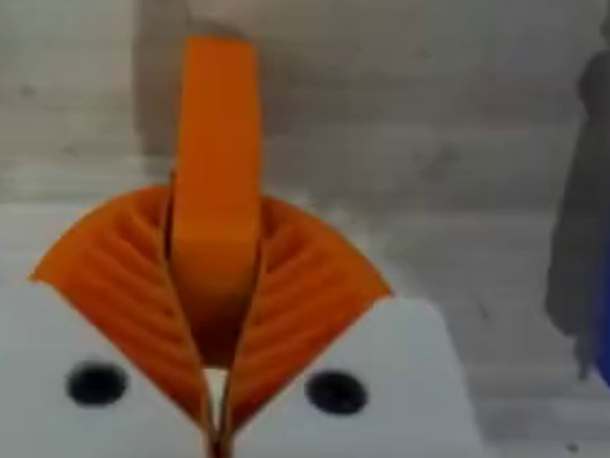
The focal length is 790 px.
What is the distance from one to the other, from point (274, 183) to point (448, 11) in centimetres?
7.6

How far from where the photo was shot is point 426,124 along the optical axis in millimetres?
252

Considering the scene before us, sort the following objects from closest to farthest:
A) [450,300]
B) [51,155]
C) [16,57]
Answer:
[16,57] < [51,155] < [450,300]

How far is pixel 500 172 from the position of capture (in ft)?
0.87

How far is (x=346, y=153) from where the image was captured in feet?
0.84

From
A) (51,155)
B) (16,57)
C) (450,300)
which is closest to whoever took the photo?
(16,57)

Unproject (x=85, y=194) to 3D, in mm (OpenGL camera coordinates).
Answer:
(-74, 11, -260)

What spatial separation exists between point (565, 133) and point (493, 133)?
0.85 inches

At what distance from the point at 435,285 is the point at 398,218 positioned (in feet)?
0.11

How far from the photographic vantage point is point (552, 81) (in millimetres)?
246

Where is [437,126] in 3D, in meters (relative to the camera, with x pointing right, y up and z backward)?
(0.040, 0.032, -0.253)

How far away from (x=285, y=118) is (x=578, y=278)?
0.12 m

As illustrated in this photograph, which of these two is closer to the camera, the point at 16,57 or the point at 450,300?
the point at 16,57

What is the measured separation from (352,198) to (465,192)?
0.04 m

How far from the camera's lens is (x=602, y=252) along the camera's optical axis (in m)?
0.29

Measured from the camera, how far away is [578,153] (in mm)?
262

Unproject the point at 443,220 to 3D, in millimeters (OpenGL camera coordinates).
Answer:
(45, 3, -275)

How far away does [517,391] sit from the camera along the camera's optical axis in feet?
1.07

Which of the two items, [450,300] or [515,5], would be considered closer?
[515,5]

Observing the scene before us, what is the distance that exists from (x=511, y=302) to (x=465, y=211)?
0.04 metres

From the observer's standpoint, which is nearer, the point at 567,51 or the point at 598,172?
the point at 567,51

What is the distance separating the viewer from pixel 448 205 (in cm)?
27.1

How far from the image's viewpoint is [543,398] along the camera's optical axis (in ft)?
1.08
